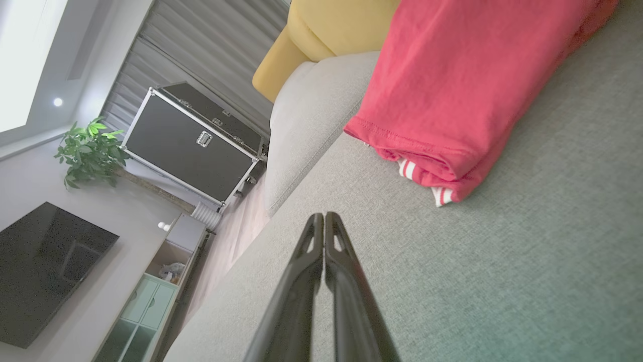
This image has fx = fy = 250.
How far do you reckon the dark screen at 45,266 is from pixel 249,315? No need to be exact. Around 267 cm.
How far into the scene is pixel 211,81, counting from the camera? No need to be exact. Around 319 cm.
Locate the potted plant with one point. 90,151
